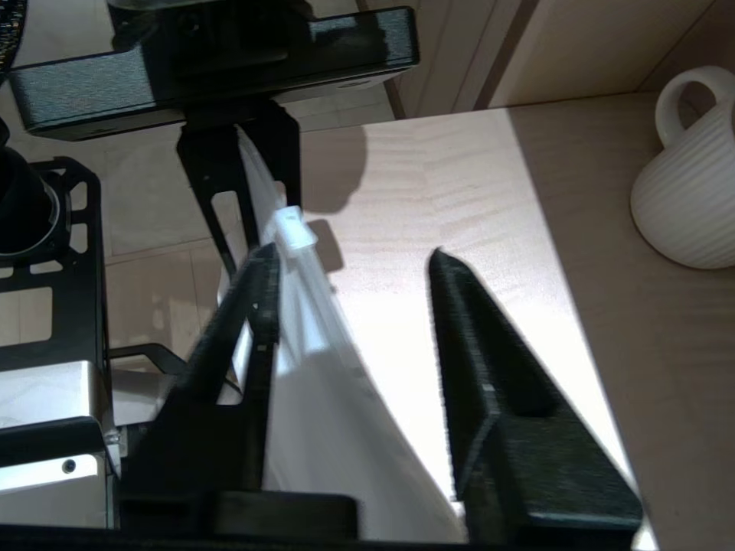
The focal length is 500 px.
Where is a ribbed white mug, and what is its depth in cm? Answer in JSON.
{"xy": [718, 188], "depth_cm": 28.7}
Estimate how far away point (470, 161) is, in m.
0.375
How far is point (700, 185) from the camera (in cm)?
29.7
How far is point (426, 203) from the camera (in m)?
0.362
